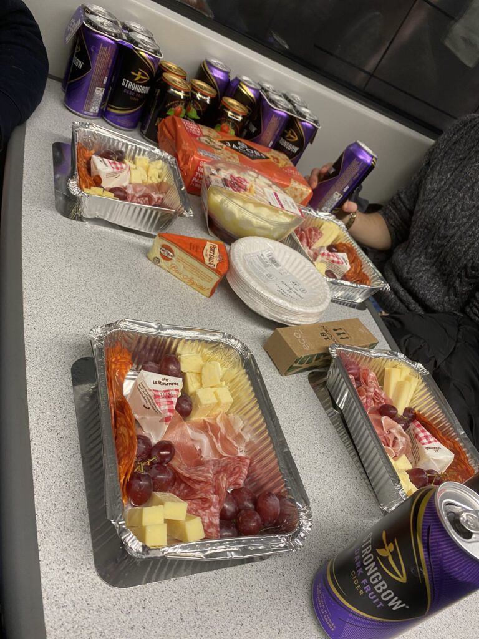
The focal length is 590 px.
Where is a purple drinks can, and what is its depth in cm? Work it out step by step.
Position in the image: (91, 67)
Opposite edges: (81, 115), (103, 18)
Size in pixels = sqrt((103 - 81)**2 + (115 - 18)**2) = 99 px
Actual size ~ 12.1 cm
Depth = focal length * actual size / size in pixels = 590 * 12.1 / 99 = 72.1 cm
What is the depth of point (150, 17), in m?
0.84
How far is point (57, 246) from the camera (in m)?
0.59
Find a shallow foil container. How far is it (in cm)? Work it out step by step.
Position in the image: (245, 405)
Opposite edges: (140, 321), (274, 553)
Size in pixels = sqrt((274 - 140)**2 + (553 - 321)**2) = 268 px
Actual size ~ 22.6 cm
Depth = focal length * actual size / size in pixels = 590 * 22.6 / 268 = 49.8 cm
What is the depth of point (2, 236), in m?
0.56
